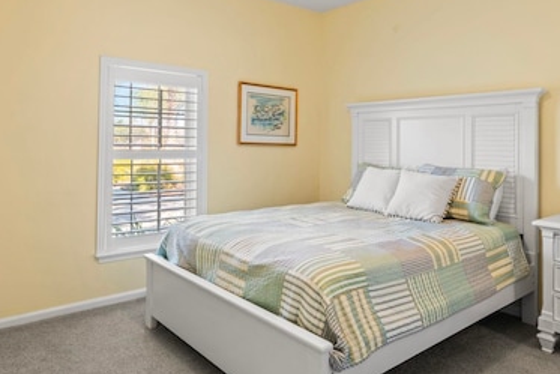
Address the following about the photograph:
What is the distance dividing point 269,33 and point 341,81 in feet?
2.93

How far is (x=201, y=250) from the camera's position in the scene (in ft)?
8.20

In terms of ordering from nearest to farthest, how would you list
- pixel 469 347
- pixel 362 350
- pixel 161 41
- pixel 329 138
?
pixel 362 350
pixel 469 347
pixel 161 41
pixel 329 138

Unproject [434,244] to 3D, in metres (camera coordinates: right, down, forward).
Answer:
(0.82, 0.29, 2.45)

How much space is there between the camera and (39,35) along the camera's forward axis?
9.15 ft

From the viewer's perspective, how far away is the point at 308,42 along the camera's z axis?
14.6 feet

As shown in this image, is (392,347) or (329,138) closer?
(392,347)

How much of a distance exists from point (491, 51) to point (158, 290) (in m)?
2.96

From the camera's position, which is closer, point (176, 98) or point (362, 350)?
point (362, 350)

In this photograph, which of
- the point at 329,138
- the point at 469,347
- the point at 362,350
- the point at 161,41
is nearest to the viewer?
the point at 362,350

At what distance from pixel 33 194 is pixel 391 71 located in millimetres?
3120

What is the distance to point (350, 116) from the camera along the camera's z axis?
4.30 m

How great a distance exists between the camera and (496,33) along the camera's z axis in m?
3.28

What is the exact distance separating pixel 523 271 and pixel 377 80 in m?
1.99

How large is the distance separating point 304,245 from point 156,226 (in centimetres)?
172

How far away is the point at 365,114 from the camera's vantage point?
410cm

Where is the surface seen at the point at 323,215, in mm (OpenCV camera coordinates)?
(302, 189, 3186)

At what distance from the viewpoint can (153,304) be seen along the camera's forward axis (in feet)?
9.44

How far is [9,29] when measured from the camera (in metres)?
2.66

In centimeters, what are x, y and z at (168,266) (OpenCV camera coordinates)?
(-69, 47, 268)

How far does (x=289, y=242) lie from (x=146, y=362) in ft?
3.50

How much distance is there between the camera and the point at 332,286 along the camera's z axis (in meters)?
1.84

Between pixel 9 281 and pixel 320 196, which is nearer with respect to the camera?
pixel 9 281
